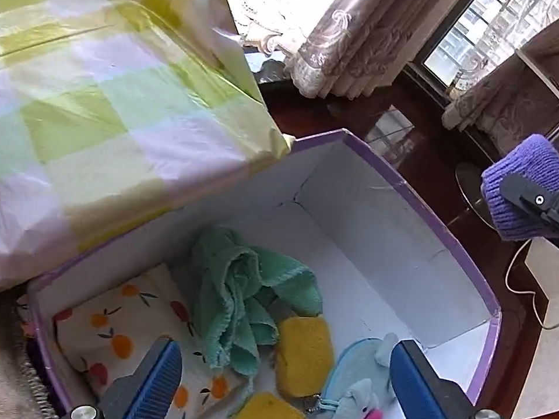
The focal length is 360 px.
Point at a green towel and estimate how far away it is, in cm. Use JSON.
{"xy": [244, 296], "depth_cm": 28.6}
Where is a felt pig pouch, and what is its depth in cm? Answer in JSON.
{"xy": [358, 407], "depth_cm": 28.0}
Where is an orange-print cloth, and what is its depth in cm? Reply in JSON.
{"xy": [116, 331], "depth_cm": 21.5}
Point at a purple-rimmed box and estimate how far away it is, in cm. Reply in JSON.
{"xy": [407, 203], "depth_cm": 33.1}
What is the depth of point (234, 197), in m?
0.286
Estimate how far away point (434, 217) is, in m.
0.321
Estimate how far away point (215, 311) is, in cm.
25.8
